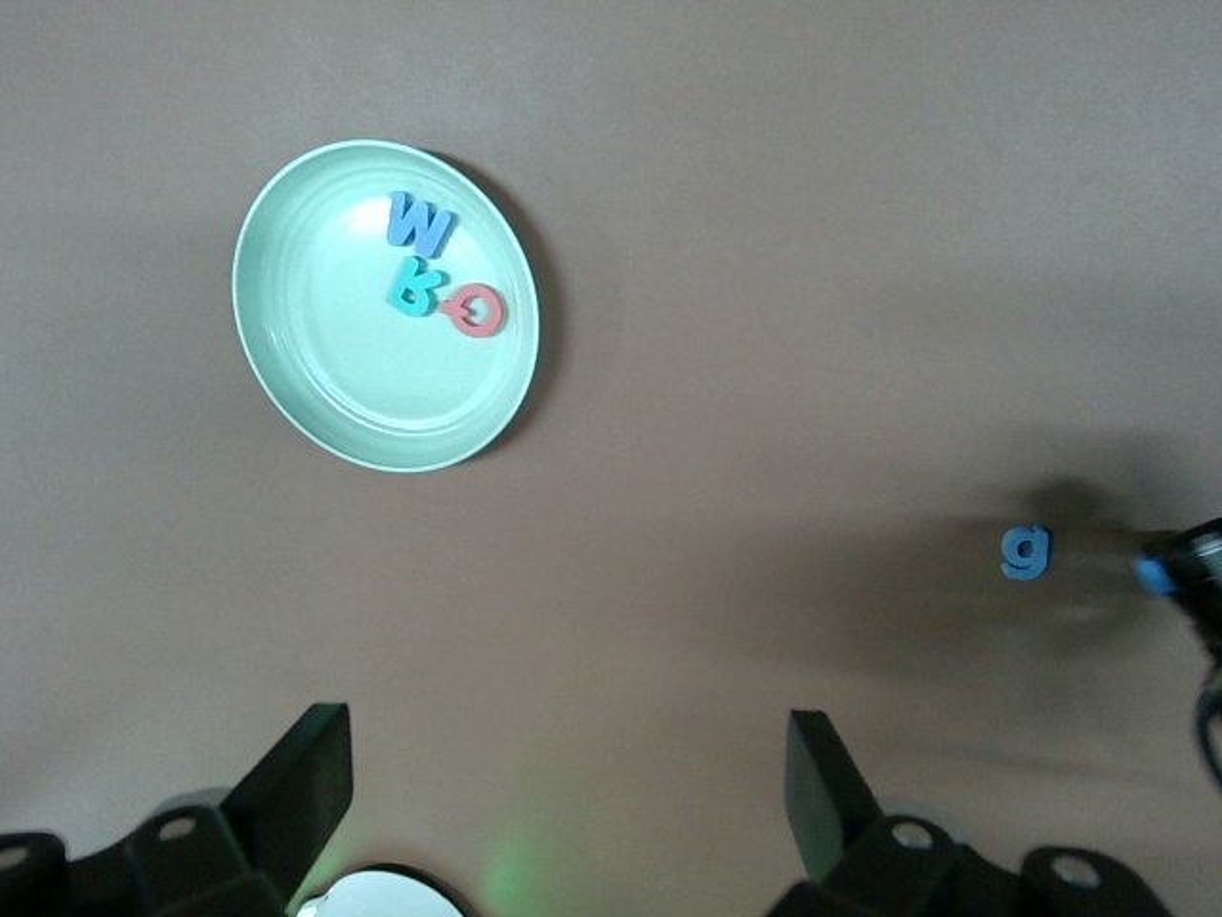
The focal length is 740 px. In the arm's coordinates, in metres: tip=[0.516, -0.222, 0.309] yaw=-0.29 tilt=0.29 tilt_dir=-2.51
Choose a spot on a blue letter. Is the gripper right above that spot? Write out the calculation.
Blue letter: pixel (413, 220)
Going straight down, the gripper lands at: (687, 410)
Error right in the picture ≈ -0.164 m
Error up in the picture ≈ 0.115 m
Picture right, in the arm's axes = (cos(yaw), sin(yaw)) = (cos(-0.29), sin(-0.29)) = (0.958, -0.286)
Picture up, in the arm's axes = (-sin(yaw), cos(yaw)) = (0.286, 0.958)
Move = error right × picture right + error up × picture up = -0.164 × (0.958, -0.286) + 0.115 × (0.286, 0.958) = (-0.124, 0.157) m
New position = tip + move = (0.516, -0.222) + (-0.124, 0.157) = (0.392, -0.065) m
Length of the move = √((-0.124)² + 0.157²) = 0.200 m
Lined up (within 0.02 m)? 0.200 ≥ 0.02, so no
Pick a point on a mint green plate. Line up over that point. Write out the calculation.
Mint green plate: pixel (392, 390)
Going straight down, the gripper lands at: (687, 410)
Error right in the picture ≈ -0.193 m
Error up in the picture ≈ 0.009 m
Picture right, in the arm's axes = (cos(yaw), sin(yaw)) = (cos(-0.29), sin(-0.29)) = (0.958, -0.286)
Picture up, in the arm's axes = (-sin(yaw), cos(yaw)) = (0.286, 0.958)
Move = error right × picture right + error up × picture up = -0.193 × (0.958, -0.286) + 0.009 × (0.286, 0.958) = (-0.182, 0.064) m
New position = tip + move = (0.516, -0.222) + (-0.182, 0.064) = (0.334, -0.158) m
Length of the move = √((-0.182)² + 0.064²) = 0.193 m
Lined up to begin with (within 0.02 m)? 0.193 ≥ 0.02, so no
